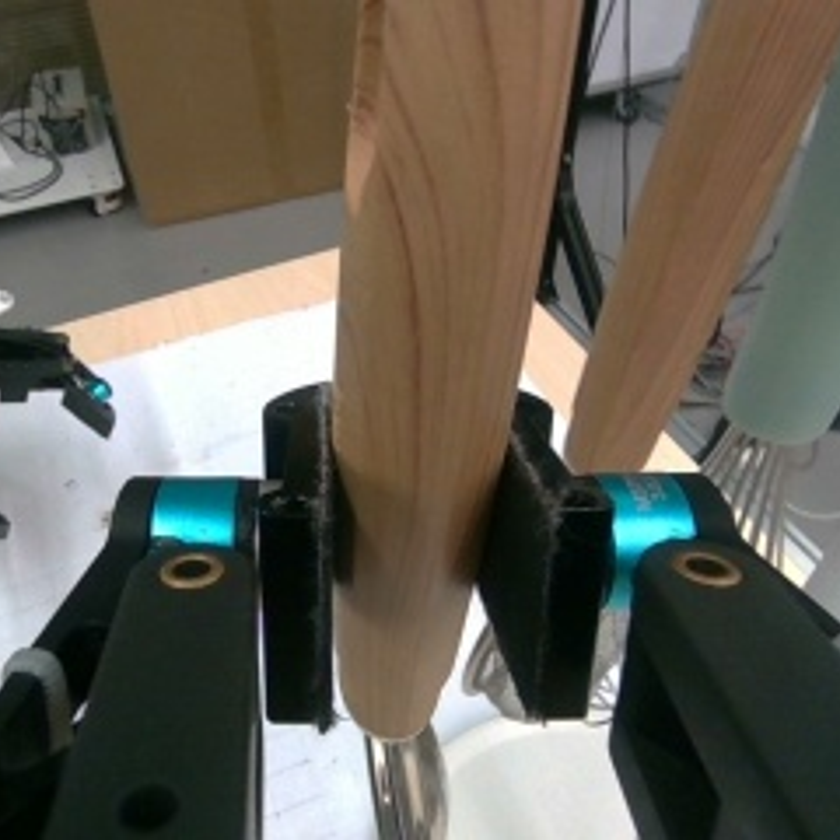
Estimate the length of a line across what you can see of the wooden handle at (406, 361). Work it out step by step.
Real size ≈ 1.9 cm
Edges: (336, 355), (517, 372)
Apparent size = √((517 − 336)² + (372 − 355)²) = 182 px
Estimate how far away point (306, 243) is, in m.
1.907
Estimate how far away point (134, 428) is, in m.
0.597
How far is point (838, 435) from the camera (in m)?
1.378
